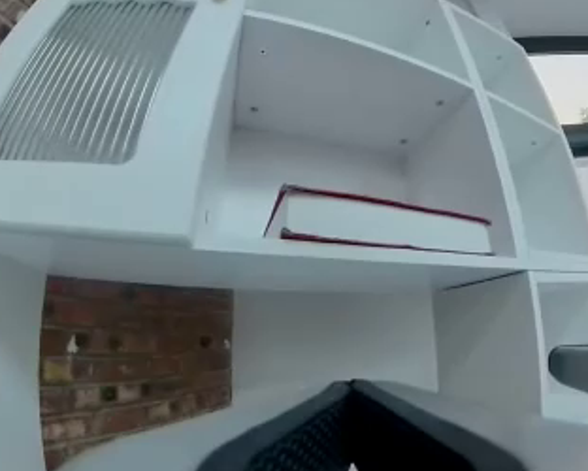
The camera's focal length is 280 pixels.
### Judging by depth only, is the point at x=487, y=34 nearer to the viewer than the book at x=383, y=221? (yes/no)
It may not be in the frame, in which case answer 'None'.
No

### Check whether the distance from the camera to the point at x=115, y=51 is below 40 cm. (yes/no)
Yes

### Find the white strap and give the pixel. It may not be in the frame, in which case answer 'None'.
None

### The point at x=306, y=78 is how far from the camera?
In camera coordinates, the point at x=306, y=78 has a depth of 42.8 cm.

